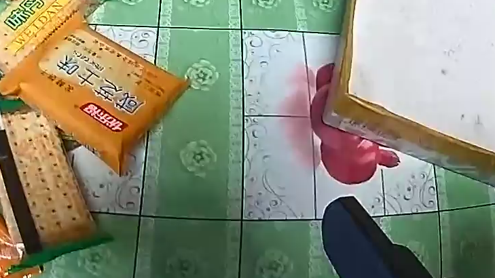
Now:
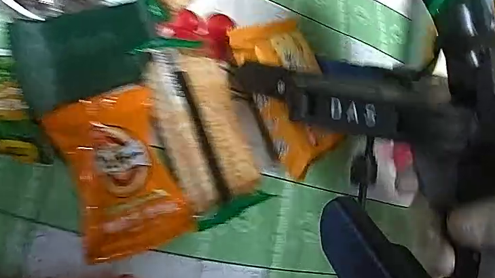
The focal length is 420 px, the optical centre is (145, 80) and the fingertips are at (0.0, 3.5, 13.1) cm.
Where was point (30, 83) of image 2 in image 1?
out of view
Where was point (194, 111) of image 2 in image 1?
[11, 165]
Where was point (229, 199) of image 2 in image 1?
[43, 246]
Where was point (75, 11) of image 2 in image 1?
out of view
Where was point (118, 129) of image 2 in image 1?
out of view
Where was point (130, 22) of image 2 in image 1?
out of view
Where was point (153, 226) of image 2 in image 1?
out of view
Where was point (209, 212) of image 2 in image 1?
[22, 260]
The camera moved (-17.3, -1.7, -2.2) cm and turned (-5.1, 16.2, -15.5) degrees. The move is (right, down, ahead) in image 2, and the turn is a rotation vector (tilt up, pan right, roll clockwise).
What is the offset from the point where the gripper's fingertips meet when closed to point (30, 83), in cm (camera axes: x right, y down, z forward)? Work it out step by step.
Same point in image 1: out of view, so can't triangulate
Estimated depth ≈ 20.2 cm
Right of the camera ≈ -5.7 cm
Down from the camera ≈ 0.2 cm
Offset = (right, down, depth) - fingertips = (-5.7, 0.2, 20.2) - (0.0, 3.5, 13.1) = (-5.7, -3.3, 7.1) cm
Between the fingers? no
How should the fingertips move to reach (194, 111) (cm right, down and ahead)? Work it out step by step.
Same point in image 1: (11, 165)
Lens distortion: small
With the camera's turn undone = (11, 165) rotated by (5.1, -16.2, 15.5) degrees = (-150, 75)
Parallax in x = -150 - 194 = -344 px
Pixels from centre = -150 - 145 = -295 px
Depth = (focal length × move right - pixels from centre × move ahead) / parallax = (420 × (-17.3) - (-295) × (-2.2)) / (-344) = (-7266 - 649) / (-344) = -7915 / (-344) = 23.0 cm
Right of the camera = (x - centre x) × depth / focal length = (194 - 145) × 23.0 / 420 = 2.7 cm
Down from the camera = (y - centre y) × depth / focal length = (111 - 80) × 23.0 / 420 = 1.7 cm
Offset = (right, down, depth) - fingertips = (2.7, 1.7, 23.0) - (0.0, 3.5, 13.1) = (2.7, -1.8, 9.9) cm
Between the fingers? no
